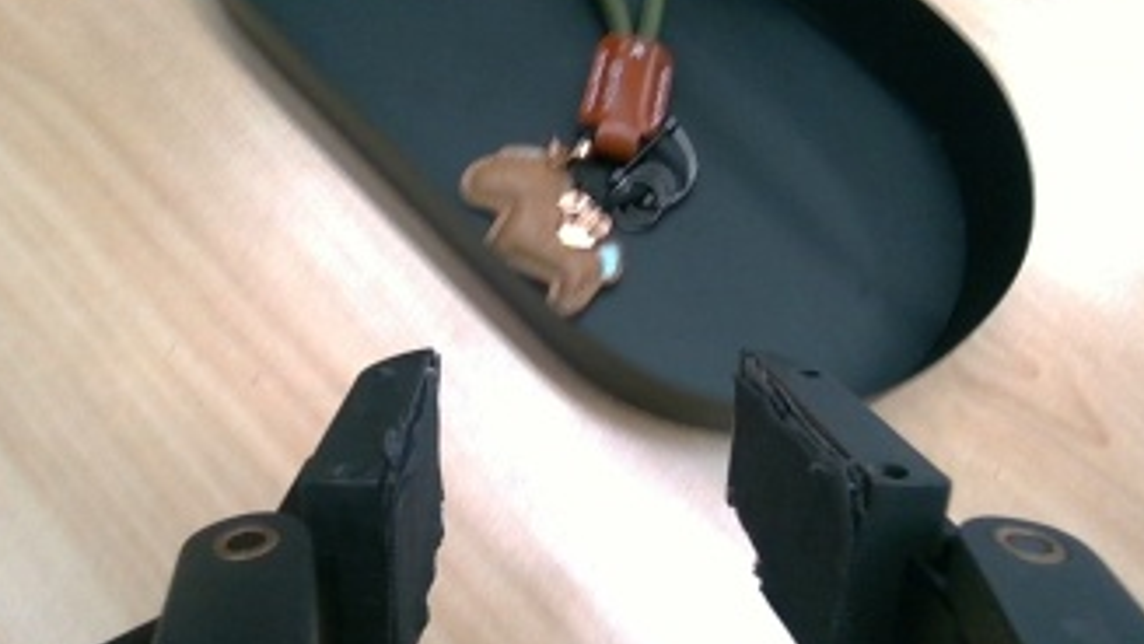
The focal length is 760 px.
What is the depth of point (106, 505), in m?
0.199
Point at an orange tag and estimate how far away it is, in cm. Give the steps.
Pixel: (624, 99)
Edges: (589, 88), (666, 110)
Size in pixels = sqrt((666 - 589)**2 + (110 - 88)**2) = 80 px
True size ~ 2.5 cm
Depth = focal length * true size / size in pixels = 760 * 2.5 / 80 = 23.8 cm
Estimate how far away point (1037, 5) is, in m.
0.268
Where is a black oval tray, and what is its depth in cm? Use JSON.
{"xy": [837, 253], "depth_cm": 23.1}
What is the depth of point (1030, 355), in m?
0.224
